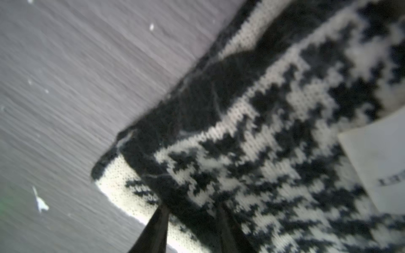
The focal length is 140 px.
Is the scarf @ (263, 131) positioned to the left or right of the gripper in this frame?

Pretty sure it's right.

